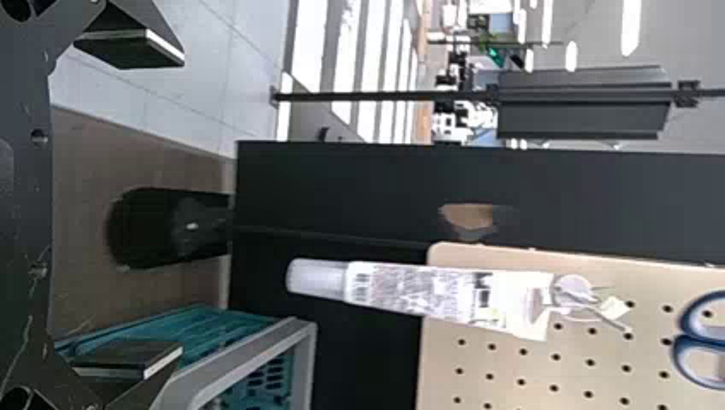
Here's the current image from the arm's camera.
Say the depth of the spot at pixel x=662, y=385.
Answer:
I'd say 324 mm.
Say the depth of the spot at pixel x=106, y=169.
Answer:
I'd say 323 mm.
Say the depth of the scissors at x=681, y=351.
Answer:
I'd say 252 mm.
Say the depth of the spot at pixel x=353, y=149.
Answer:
I'd say 446 mm.
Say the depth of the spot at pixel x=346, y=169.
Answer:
I'd say 447 mm.
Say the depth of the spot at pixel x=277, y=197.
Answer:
I'd say 471 mm.
